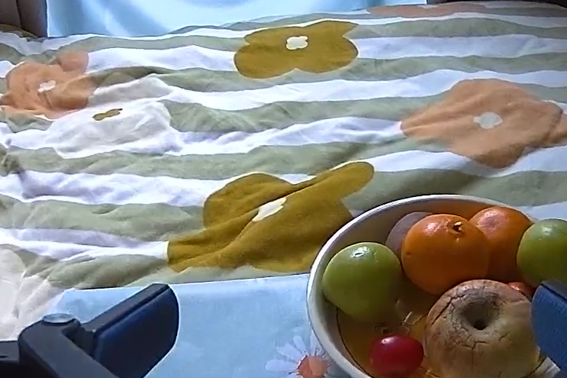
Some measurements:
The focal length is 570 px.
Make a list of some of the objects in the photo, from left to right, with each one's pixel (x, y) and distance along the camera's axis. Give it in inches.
1. green apple: [362, 280], 14.6 in
2. red cherry tomato: [398, 356], 13.5 in
3. orange fruit: [439, 252], 14.1 in
4. orange fruit: [503, 229], 15.6 in

